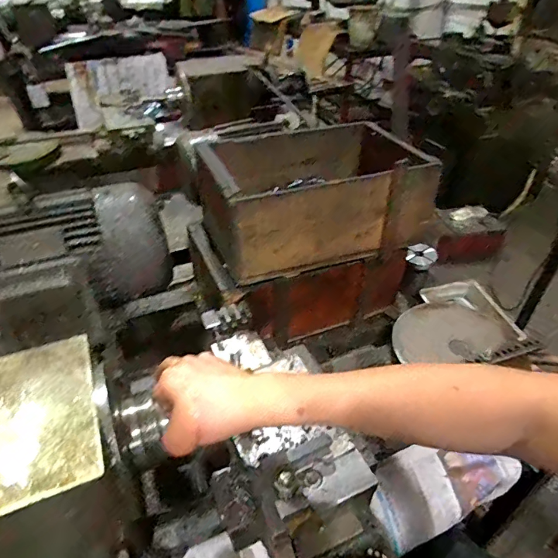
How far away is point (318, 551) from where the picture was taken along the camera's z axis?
41.2 cm

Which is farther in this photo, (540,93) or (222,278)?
(540,93)

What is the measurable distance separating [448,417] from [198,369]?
0.21 meters

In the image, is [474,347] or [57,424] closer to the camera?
[57,424]

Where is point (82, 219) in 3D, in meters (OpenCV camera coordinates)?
(-0.291, -0.089, 0.629)

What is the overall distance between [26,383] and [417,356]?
49.1 cm

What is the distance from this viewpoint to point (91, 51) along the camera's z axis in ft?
8.01

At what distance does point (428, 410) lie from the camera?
0.33 meters

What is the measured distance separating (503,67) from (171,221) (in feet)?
5.41

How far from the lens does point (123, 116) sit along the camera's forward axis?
117.7cm

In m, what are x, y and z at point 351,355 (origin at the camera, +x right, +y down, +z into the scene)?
(0.108, 0.114, 0.628)

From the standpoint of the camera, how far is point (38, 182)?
1.20m

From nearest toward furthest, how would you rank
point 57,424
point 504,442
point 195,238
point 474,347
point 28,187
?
point 504,442 → point 57,424 → point 474,347 → point 195,238 → point 28,187

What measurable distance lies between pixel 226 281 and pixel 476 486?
1.544 ft

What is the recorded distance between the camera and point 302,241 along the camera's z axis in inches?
26.44

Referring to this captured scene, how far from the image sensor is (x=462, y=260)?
91.40 inches

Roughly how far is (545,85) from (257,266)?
205.5cm

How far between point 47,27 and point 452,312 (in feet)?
8.36

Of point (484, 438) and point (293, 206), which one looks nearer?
point (484, 438)

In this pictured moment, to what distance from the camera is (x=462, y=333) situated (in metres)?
0.64

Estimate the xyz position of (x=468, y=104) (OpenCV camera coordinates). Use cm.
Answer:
(105.0, -96.9, 235.9)

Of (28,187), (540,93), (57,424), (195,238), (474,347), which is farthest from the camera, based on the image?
(540,93)

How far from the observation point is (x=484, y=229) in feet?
7.47
